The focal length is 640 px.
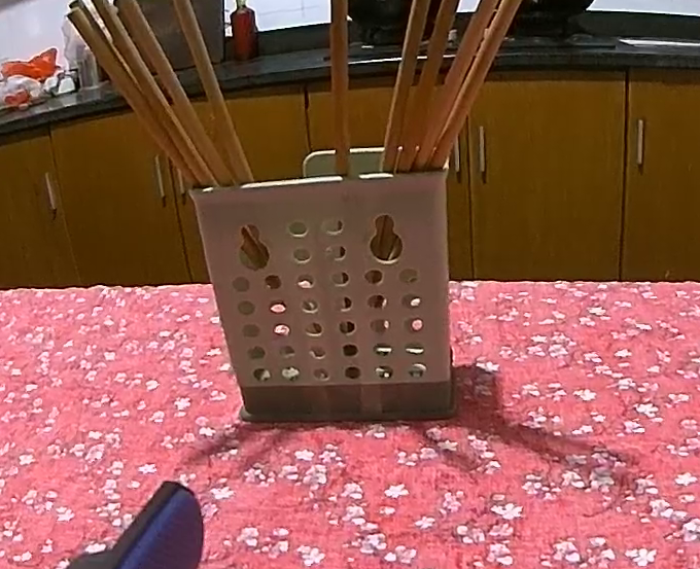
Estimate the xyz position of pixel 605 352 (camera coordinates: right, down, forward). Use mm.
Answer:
(170, 45, 397)

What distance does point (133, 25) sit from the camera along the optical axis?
263mm

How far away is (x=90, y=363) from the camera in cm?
46.6

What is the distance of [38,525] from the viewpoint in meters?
0.301

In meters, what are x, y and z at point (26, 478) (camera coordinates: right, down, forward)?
(-0.202, 0.113, 0.338)

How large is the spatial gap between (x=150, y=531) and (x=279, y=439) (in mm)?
263

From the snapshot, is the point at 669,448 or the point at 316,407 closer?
the point at 669,448

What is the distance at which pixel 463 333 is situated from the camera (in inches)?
17.44

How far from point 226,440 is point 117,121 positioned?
1.420 m

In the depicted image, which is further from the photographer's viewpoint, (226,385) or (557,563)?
(226,385)

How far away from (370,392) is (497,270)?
4.124 ft

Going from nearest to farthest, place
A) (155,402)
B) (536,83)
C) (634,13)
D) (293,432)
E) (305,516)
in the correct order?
1. (305,516)
2. (293,432)
3. (155,402)
4. (536,83)
5. (634,13)

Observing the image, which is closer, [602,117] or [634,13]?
[602,117]

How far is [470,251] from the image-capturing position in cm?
154.8

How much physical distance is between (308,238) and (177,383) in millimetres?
173

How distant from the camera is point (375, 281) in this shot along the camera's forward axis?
0.330 m

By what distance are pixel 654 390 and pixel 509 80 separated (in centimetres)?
116.9

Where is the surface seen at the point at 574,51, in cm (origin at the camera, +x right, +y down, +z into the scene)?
(50.5, -55.1, 134.0)

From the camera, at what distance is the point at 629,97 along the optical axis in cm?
133.5

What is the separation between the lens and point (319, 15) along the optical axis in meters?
1.910

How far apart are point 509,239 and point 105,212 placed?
3.576 feet

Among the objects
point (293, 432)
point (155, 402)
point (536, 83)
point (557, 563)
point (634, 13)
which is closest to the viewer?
point (557, 563)

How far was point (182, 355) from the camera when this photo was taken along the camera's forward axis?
0.463 m
